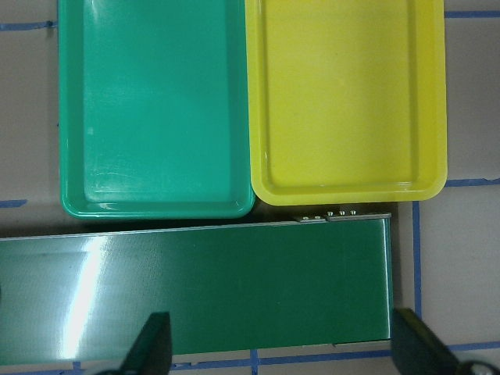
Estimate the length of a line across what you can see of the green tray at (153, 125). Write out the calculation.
True size: about 24.4 cm
Opposite edges: (60, 109), (247, 107)
Size in the image = sqrt((247 - 60)^2 + (109 - 107)^2) = 187 px
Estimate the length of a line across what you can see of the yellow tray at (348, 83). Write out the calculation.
True size: about 26.4 cm
Opposite edges: (249, 103), (445, 98)
Size in the image = sqrt((445 - 249)^2 + (103 - 98)^2) = 196 px
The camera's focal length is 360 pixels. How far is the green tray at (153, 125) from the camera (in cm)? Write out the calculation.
Distance from the camera = focal length * true size / size in the image = 360 * 24.4 / 187 = 47.0 cm
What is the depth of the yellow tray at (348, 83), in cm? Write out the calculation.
Distance from the camera = focal length * true size / size in the image = 360 * 26.4 / 196 = 48.5 cm
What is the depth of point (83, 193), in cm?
48.8
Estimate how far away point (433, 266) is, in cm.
52.2
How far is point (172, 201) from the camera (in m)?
0.498
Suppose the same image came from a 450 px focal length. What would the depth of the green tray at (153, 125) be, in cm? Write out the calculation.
Distance from the camera = focal length * true size / size in the image = 450 * 24.4 / 187 = 58.7 cm
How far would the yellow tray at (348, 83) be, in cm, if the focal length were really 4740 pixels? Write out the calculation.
Distance from the camera = focal length * true size / size in the image = 4740 * 26.4 / 196 = 638.4 cm
